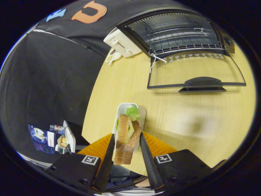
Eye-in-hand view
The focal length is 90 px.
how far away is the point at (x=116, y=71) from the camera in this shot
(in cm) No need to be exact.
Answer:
Approximately 43 cm.
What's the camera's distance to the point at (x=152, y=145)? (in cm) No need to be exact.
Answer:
Roughly 10 cm from the viewpoint.
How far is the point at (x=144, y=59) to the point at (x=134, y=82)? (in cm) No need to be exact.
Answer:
About 13 cm apart.
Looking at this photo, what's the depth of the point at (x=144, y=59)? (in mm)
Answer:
The depth is 336 mm.
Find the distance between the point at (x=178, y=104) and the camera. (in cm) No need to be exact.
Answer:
20 cm.
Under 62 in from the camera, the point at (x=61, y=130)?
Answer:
yes
